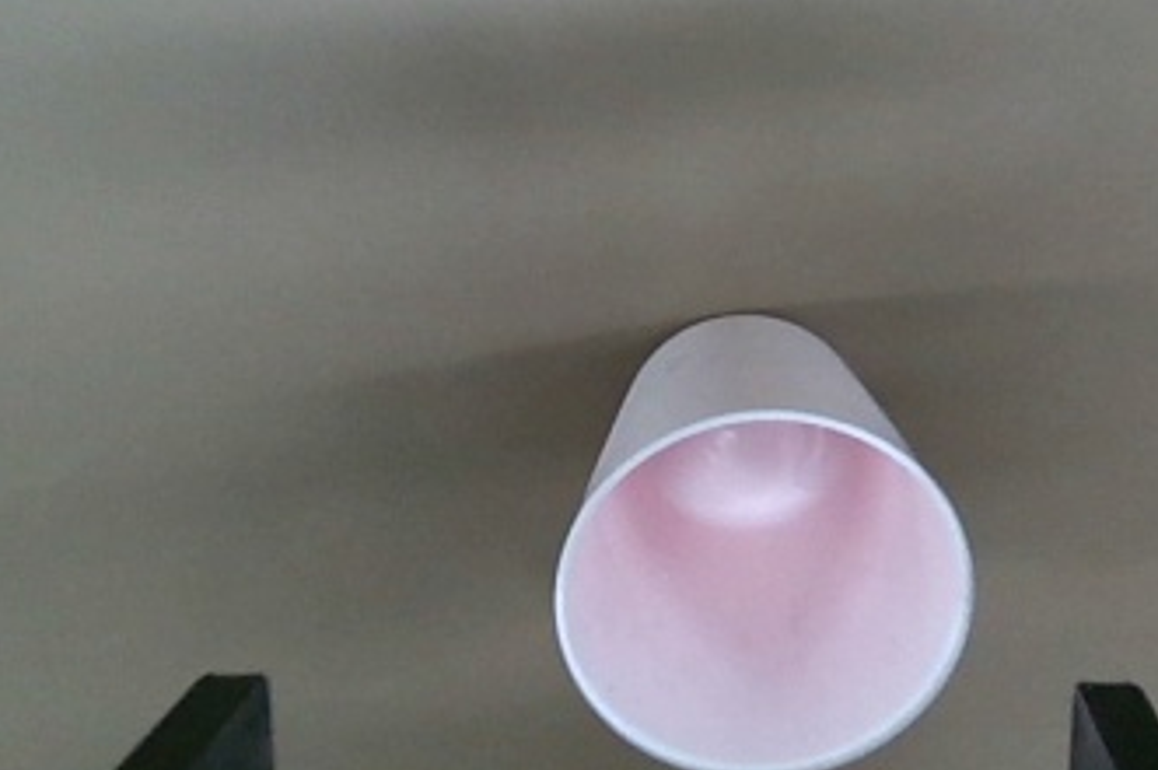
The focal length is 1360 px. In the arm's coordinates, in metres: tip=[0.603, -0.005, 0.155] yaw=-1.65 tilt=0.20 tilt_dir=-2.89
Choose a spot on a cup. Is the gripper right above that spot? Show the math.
Cup: pixel (764, 593)
Going straight down, the gripper lands at: (674, 415)
Gap right in the image ≈ 0.018 m
Gap up in the image ≈ -0.067 m
Image right, in the arm's axes = (cos(yaw), sin(yaw)) = (cos(-1.65), sin(-1.65)) = (-0.079, -0.997)
Image up, in the arm's axes = (-sin(yaw), cos(yaw)) = (0.997, -0.079)
Move = gap right × image right + gap up × image up = 0.018 × (-0.079, -0.997) + (-0.067) × (0.997, -0.079) = (-0.068, -0.013) m
Target = tip + move = (0.603, -0.005) + (-0.068, -0.013) = (0.535, -0.018) m
Length of the move = √((-0.068)² + (-0.013)²) = 0.069 m
Lined up (within 0.02 m)? 0.069 ≥ 0.02, so no
